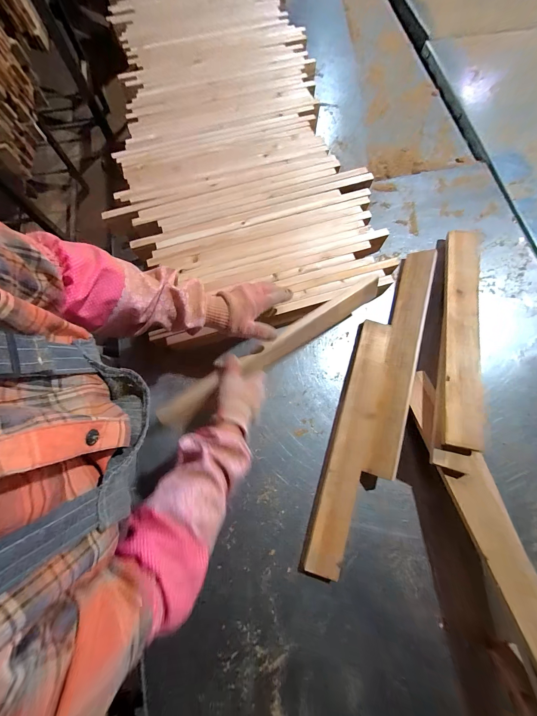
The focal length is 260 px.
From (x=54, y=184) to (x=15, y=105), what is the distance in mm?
716

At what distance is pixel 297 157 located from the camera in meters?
0.663

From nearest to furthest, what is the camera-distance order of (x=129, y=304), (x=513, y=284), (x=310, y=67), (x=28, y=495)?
(x=28, y=495) → (x=129, y=304) → (x=513, y=284) → (x=310, y=67)

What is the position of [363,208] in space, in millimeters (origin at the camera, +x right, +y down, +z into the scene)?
(223, -349, 620)

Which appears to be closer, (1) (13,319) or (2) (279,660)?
(1) (13,319)

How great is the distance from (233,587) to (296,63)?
1322mm

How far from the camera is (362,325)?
1.939ft

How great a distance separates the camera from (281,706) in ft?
1.387

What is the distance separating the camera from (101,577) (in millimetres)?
219

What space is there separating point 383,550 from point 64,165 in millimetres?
2269

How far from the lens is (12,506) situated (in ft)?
0.538

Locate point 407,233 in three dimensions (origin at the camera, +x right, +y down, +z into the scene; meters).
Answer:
(0.353, -0.315, 0.673)

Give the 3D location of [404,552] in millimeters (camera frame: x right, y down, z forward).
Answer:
(248, 356, 485)

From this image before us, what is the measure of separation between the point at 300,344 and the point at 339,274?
6.79 inches

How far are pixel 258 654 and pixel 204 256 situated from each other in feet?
2.402

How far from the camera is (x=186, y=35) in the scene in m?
0.826

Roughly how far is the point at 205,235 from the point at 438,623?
0.858 meters

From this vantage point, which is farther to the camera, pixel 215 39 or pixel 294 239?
pixel 215 39

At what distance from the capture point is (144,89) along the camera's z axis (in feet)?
2.444

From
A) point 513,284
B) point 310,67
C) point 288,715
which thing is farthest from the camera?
point 310,67

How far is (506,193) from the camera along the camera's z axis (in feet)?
2.330

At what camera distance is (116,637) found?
20.0cm
